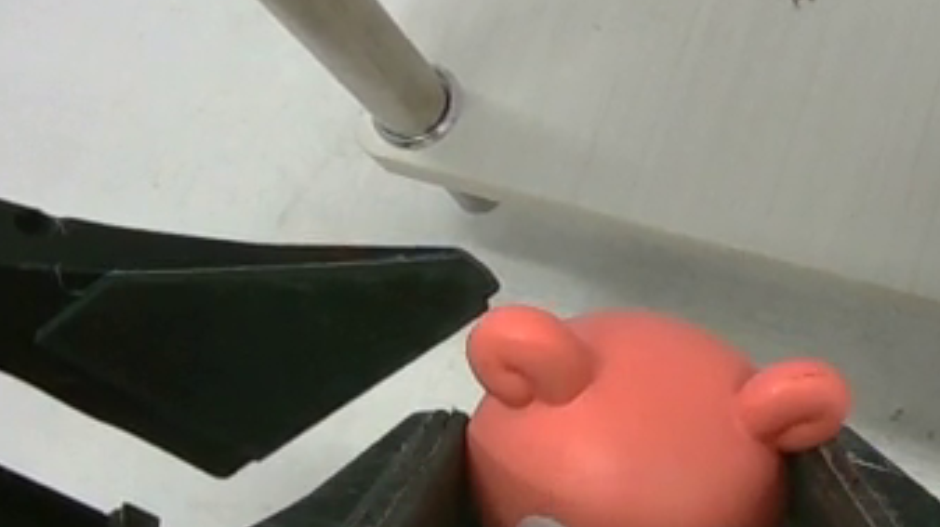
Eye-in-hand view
How far would my fingertips travel in a straight line to get to the pink figurine near [628, 436]? Reply in plain English.
Straight-line range from the fingertips to the pink figurine near [628, 436]: 1.0 in.
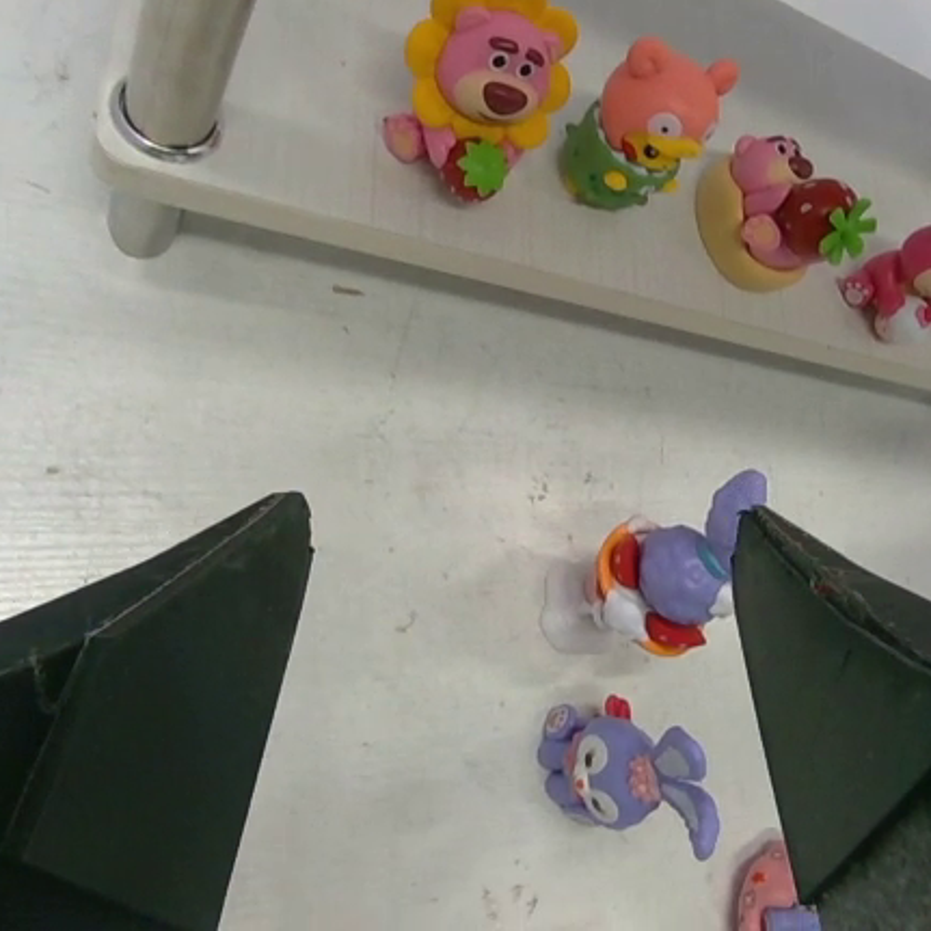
How far would my fingertips travel in a straight line to get to the green flower near [845, 240]? Reply in plain English.
Straight-line range from the fingertips to the green flower near [845, 240]: 8.7 in.
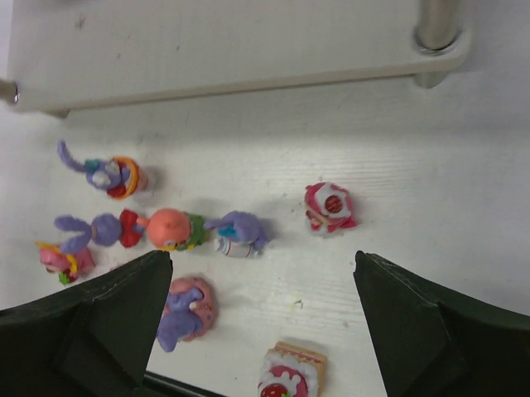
How far would my fingertips travel in a straight line to get to the metal leg near [436, 33]? Reply in plain English.
Straight-line range from the fingertips to the metal leg near [436, 33]: 6.5 in.
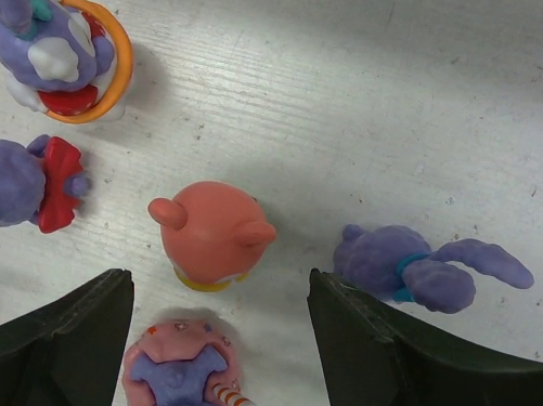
How far would my fingertips travel in a straight line to get to the salmon-red round figurine near [218, 233]? Reply in plain English.
Straight-line range from the fingertips to the salmon-red round figurine near [218, 233]: 0.4 in.
